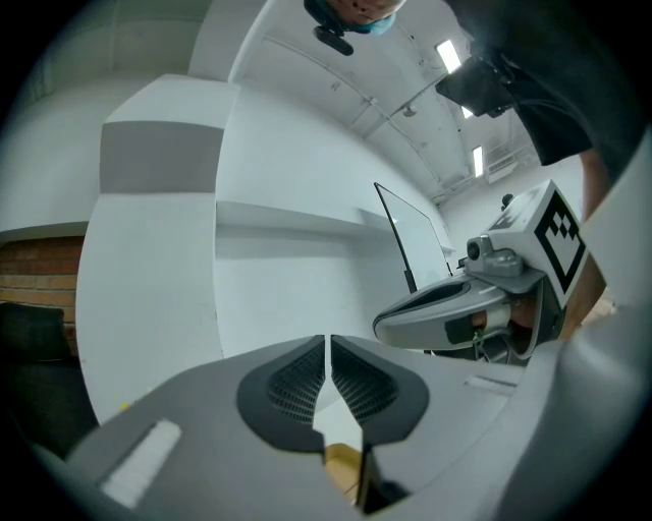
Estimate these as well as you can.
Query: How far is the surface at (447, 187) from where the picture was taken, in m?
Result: 3.136
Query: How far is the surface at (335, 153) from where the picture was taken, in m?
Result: 1.073
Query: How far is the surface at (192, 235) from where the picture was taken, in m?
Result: 0.340
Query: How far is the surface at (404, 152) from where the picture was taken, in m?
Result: 2.136
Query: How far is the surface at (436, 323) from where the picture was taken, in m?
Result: 0.083
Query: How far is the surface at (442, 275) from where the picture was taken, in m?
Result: 1.112
